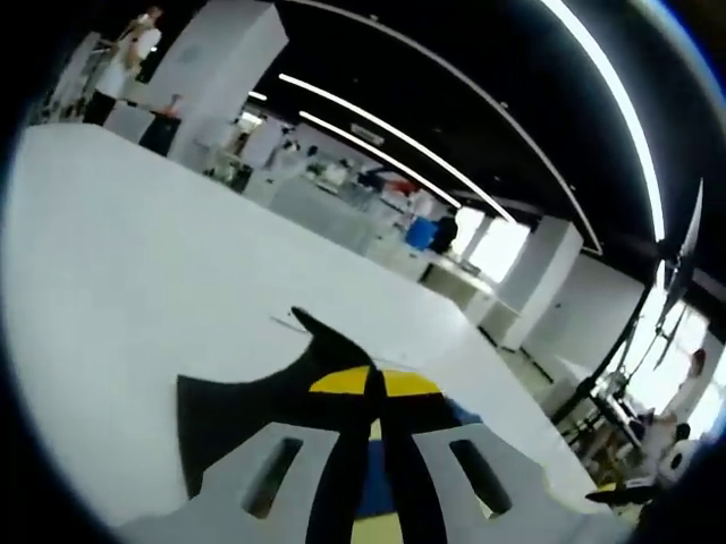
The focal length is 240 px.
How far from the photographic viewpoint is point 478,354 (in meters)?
0.64

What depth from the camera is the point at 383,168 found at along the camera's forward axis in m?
5.71

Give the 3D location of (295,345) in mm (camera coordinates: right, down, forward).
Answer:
(-111, 112, 320)

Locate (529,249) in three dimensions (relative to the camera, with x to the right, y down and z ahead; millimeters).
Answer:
(2821, -314, 3682)

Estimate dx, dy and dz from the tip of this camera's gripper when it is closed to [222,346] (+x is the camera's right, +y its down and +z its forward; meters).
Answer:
(-0.178, 0.045, 0.114)

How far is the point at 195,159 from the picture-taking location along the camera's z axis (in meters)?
1.80

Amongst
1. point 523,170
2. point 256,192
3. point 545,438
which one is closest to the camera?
point 545,438

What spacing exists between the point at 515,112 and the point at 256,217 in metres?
2.93

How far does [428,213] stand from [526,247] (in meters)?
2.78

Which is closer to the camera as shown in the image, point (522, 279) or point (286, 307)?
point (286, 307)

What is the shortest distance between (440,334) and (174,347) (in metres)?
0.62

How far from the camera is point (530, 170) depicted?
2.90 m

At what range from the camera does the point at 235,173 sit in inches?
83.46

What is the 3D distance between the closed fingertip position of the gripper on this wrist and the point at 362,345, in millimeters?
299

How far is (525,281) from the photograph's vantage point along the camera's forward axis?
3.52m

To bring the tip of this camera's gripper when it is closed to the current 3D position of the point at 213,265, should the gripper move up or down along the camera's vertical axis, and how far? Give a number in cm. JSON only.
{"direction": "up", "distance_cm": 5.3}

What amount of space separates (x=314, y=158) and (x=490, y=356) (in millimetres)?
5742

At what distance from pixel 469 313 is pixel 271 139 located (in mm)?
2955

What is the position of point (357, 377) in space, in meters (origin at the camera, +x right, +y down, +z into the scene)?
(-0.007, 0.051, 0.103)

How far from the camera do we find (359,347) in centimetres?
39.7

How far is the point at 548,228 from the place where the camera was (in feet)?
11.19

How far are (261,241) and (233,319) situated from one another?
322mm

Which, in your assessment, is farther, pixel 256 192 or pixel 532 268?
pixel 532 268

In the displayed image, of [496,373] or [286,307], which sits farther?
[496,373]

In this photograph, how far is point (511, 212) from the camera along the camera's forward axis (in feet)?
15.66

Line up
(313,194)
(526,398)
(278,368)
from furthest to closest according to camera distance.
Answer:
1. (313,194)
2. (526,398)
3. (278,368)

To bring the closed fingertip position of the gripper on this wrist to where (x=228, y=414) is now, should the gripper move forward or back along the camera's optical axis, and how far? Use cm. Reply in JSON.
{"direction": "forward", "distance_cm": 4.2}
